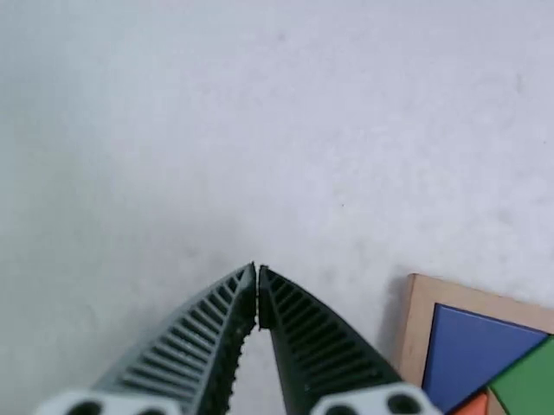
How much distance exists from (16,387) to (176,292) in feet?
0.21

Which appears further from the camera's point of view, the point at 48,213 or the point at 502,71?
the point at 502,71

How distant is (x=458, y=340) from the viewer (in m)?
0.15

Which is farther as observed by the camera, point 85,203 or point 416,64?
point 416,64

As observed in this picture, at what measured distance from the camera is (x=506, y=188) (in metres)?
0.17

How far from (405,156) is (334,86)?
44 mm

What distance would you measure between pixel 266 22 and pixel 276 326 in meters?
0.14

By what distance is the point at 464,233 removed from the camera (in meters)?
0.17

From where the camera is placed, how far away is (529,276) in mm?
166

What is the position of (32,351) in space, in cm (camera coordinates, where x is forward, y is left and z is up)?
(14.5, 8.7, -5.5)

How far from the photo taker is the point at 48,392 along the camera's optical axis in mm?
143

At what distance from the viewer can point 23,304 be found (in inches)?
5.81

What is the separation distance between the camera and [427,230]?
0.544 ft

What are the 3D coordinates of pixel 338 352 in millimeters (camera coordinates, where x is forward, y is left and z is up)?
(90, -16, -34)

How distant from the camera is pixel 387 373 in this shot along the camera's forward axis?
0.08m

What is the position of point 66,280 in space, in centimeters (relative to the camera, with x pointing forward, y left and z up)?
(15.0, 7.6, -3.0)

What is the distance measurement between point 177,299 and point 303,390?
0.270 ft

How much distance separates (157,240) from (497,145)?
153mm

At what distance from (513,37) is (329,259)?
0.466ft

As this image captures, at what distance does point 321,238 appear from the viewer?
161mm
